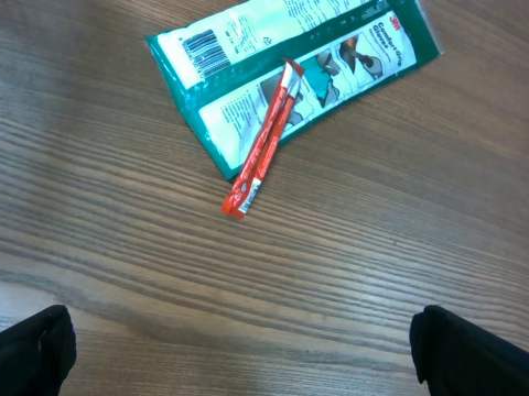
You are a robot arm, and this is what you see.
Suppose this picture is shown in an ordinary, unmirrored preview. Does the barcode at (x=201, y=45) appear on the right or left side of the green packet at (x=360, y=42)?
left
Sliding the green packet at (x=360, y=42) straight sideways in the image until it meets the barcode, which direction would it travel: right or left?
left
